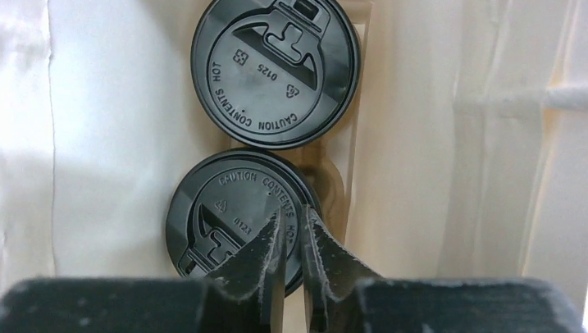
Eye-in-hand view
Q: What's nearer the camera in this picture, the spot at pixel (165, 305) or the spot at pixel (310, 31)?
A: The spot at pixel (165, 305)
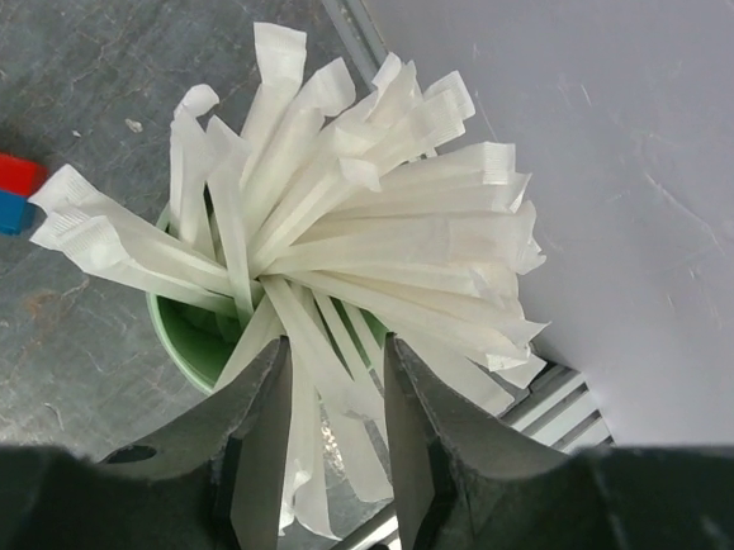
Q: What's nearer the camera in this picture, the spot at pixel (311, 308) or the spot at pixel (198, 211)?
A: The spot at pixel (198, 211)
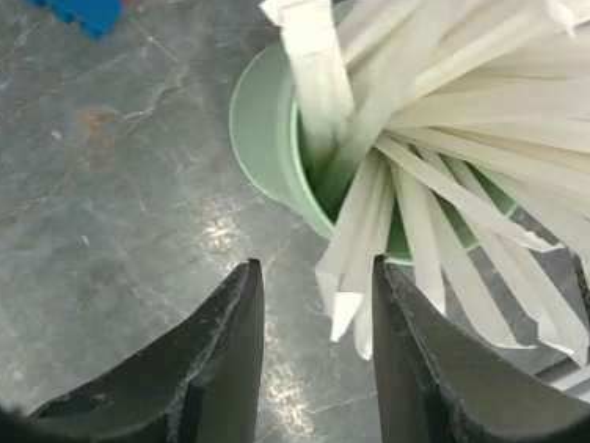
Q: What's nearer the camera in this picture, the spot at pixel (265, 413) or the spot at pixel (534, 109)?
A: The spot at pixel (534, 109)
